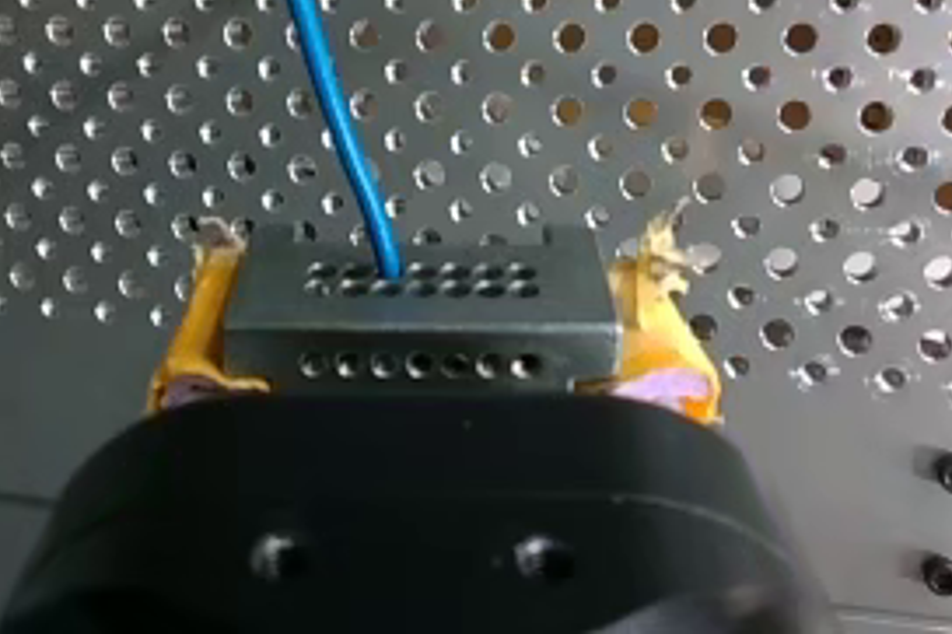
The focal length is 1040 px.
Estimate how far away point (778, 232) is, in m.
0.287
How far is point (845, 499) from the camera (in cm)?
29.5
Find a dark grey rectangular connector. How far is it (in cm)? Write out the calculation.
Position in the image: (495, 317)
Edges: (228, 313), (613, 308)
Span in the image = √((613 − 228)² + (313 − 308)²) = 385 px
Physical span ≈ 4.2 cm
Distance = focal length × physical span / span in the image = 1040 × 4.2 / 385 = 11.3 cm
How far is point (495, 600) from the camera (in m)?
0.069
